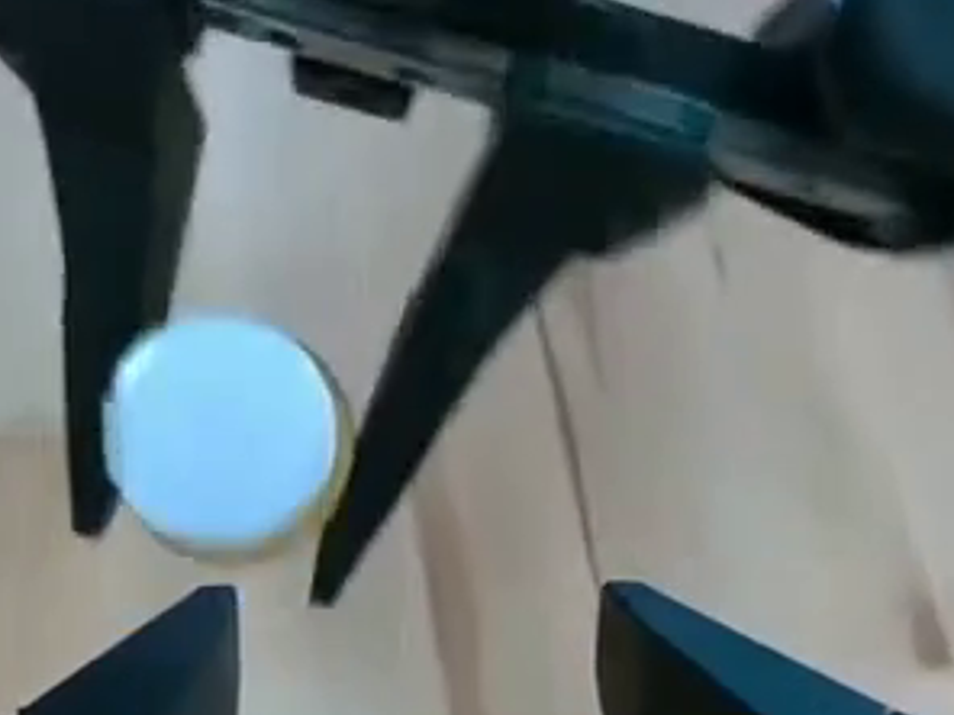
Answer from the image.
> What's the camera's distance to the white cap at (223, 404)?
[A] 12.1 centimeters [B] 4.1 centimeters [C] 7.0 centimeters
[A] 12.1 centimeters
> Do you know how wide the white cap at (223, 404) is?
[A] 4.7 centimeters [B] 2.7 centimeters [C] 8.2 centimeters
[B] 2.7 centimeters
